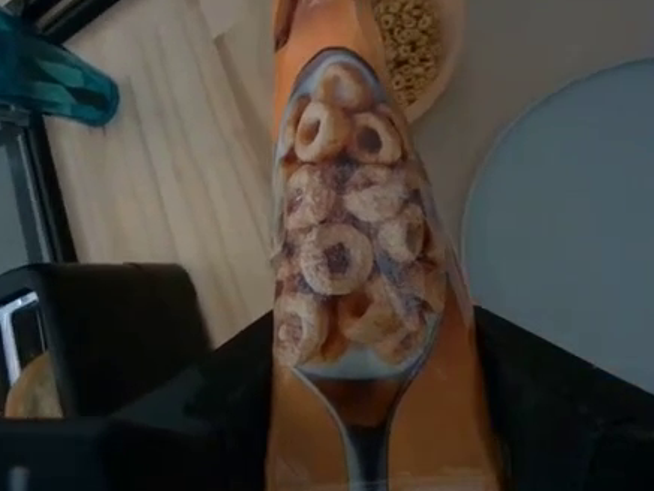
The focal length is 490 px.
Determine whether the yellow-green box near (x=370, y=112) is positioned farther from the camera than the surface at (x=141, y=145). I can't answer that: there isn't a yellow-green box in the photo.
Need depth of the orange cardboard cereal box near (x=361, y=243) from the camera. Approximately 8.3 centimeters
